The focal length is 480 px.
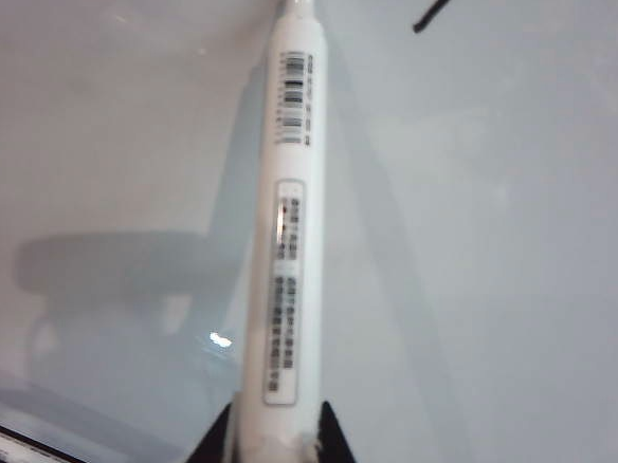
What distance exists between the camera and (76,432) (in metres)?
0.324

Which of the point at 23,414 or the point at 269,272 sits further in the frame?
the point at 23,414

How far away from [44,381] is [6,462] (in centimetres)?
9.6

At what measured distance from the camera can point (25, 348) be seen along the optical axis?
0.283 meters

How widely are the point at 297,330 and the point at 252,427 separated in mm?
20

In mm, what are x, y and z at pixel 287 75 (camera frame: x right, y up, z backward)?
(-5, 37, -114)

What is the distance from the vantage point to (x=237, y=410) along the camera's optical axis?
9.1 cm

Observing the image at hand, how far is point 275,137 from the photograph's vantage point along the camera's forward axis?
0.108 m

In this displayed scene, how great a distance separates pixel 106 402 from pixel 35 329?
0.060m

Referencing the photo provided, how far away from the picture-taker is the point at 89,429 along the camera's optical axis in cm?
31.7

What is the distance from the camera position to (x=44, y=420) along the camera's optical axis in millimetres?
324

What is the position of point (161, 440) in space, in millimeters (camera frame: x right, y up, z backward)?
(-91, -129, -304)

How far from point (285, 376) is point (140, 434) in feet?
0.833

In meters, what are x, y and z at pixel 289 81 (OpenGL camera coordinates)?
(-0.005, 0.035, -0.114)

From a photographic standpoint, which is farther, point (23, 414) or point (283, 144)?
point (23, 414)

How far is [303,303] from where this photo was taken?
0.328ft

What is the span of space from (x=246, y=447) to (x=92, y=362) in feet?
0.734

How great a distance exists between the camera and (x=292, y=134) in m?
0.110

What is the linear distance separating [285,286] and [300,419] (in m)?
0.025

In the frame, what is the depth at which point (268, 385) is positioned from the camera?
0.092 m
